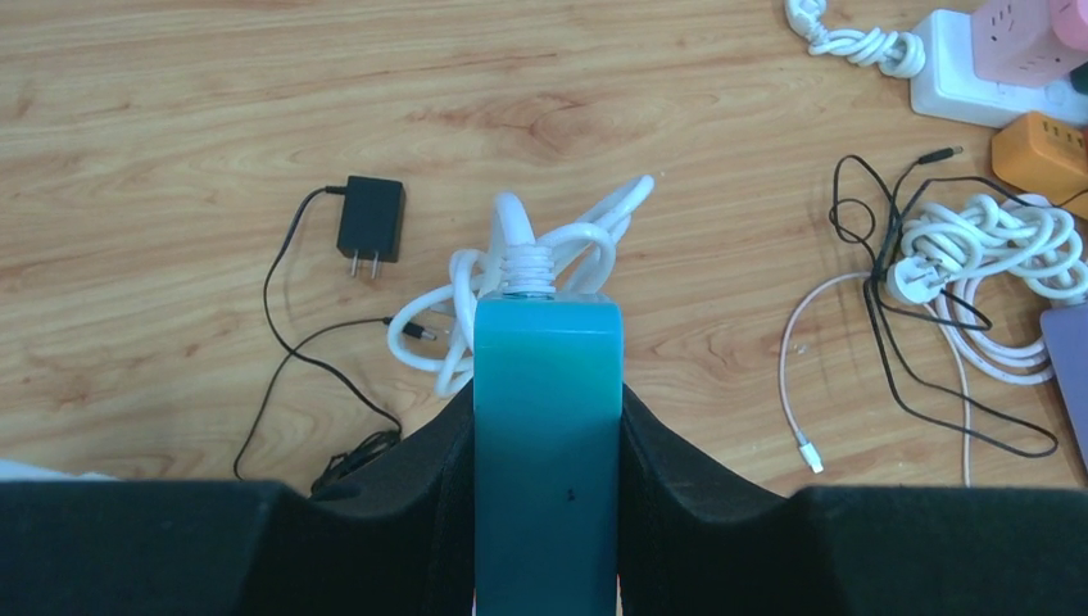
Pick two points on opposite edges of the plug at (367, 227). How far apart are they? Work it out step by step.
Physical span: about 5.2 cm
Edge pixels: (366, 258), (371, 177)
Span in the image = sqrt((371 - 366)^2 + (258 - 177)^2) = 81 px
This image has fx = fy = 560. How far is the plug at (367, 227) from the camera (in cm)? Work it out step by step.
Distance = focal length * physical span / span in the image = 560 * 5.2 / 81 = 36.0 cm
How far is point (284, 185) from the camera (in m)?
0.370
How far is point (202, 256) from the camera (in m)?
0.355
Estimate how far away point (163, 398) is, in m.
0.336
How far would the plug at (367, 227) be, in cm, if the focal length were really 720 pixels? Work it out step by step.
Distance = focal length * physical span / span in the image = 720 * 5.2 / 81 = 46.2 cm
